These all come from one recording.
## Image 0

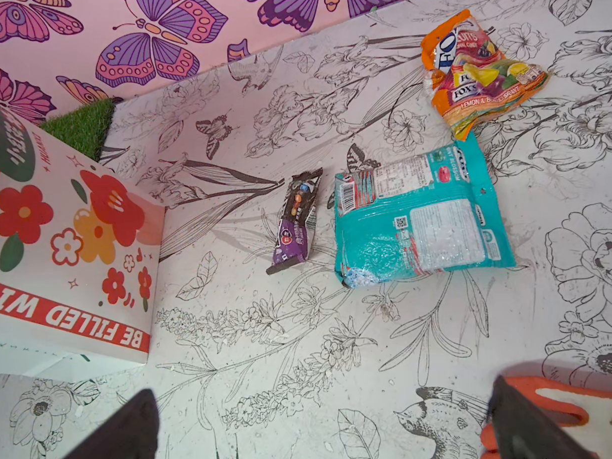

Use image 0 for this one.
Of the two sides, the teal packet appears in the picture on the right.
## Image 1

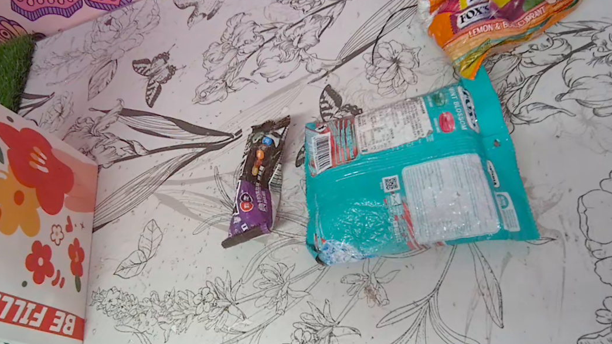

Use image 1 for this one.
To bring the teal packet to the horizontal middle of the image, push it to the left.
